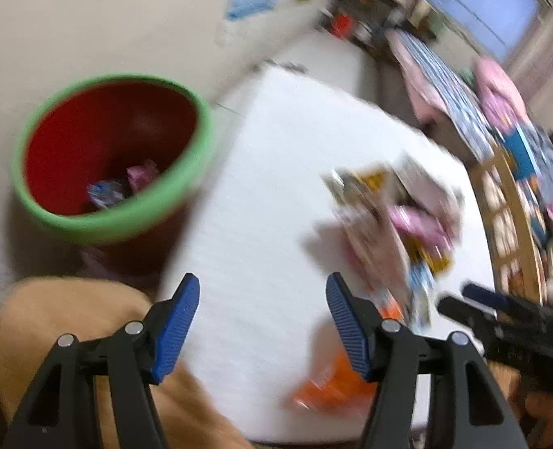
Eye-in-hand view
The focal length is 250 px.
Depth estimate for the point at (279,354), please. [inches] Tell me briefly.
Measured from the camera, the point at (279,354) is 7.9 inches away.
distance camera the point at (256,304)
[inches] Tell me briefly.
The camera is separated from the point at (256,304) by 8.5 inches.
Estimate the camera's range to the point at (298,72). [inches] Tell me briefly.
The estimated depth of the point at (298,72) from the camera is 46.6 inches.
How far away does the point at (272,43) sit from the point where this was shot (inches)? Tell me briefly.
The estimated depth of the point at (272,43) from the camera is 45.4 inches.
